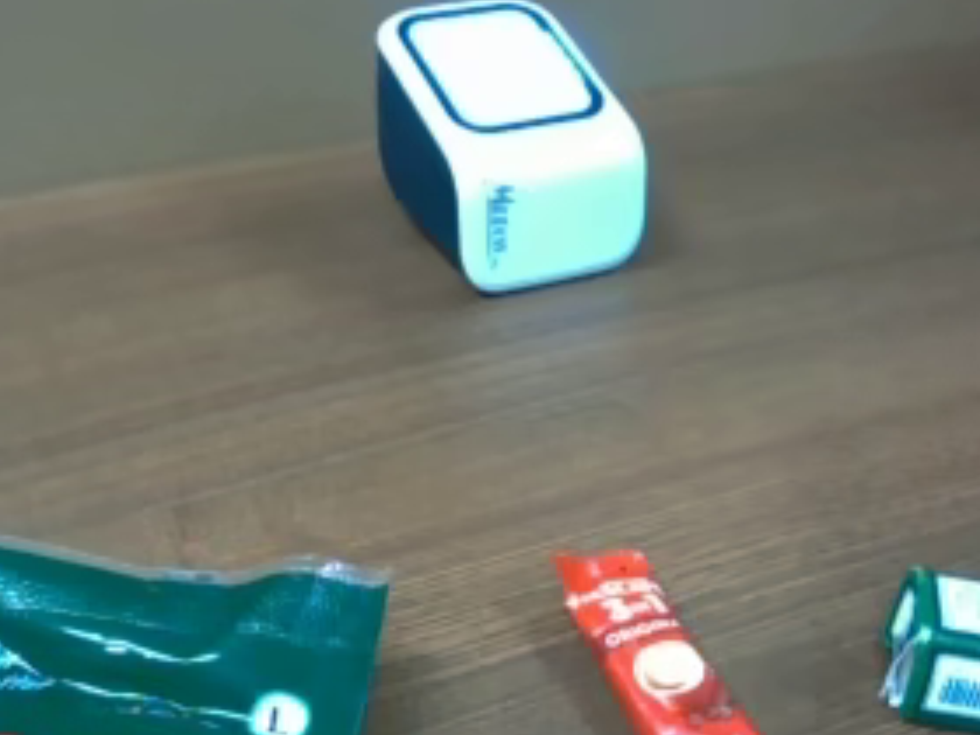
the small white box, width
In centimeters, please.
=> The small white box: about 11.2 cm.
